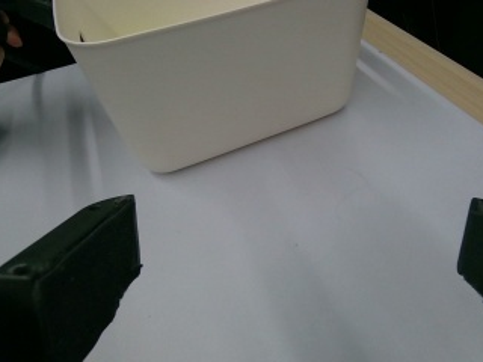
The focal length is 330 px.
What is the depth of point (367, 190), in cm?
30.2
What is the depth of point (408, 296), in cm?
23.8
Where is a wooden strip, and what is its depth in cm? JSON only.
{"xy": [474, 97], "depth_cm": 40.1}
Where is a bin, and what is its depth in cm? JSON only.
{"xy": [210, 74], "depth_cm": 26.1}
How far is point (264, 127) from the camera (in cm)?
33.2
